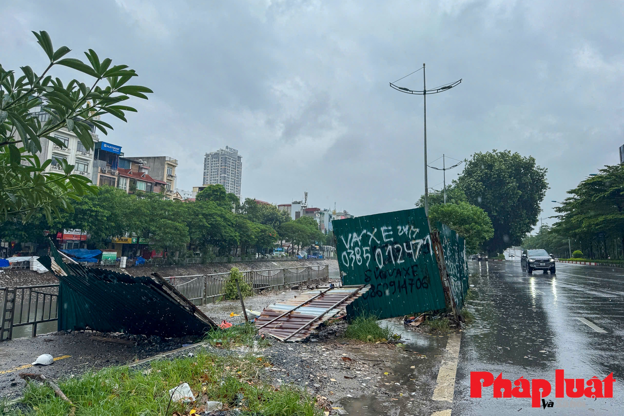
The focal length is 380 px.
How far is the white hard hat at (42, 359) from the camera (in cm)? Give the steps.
Endpoints: (31, 363), (53, 362)
Actual size ≈ 32.1 cm
Apparent size = √((53 − 31)² + (363 − 362)²) = 22 px
Depth = focal length × actual size / apparent size = 380 × 32.1 / 22 = 554.5 cm
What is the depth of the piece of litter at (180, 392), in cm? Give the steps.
Endpoints: (168, 392), (192, 392)
Actual size ≈ 23.9 cm
Apparent size = 192 − 168 = 24 px
Depth = focal length × actual size / apparent size = 380 × 23.9 / 24 = 378.4 cm
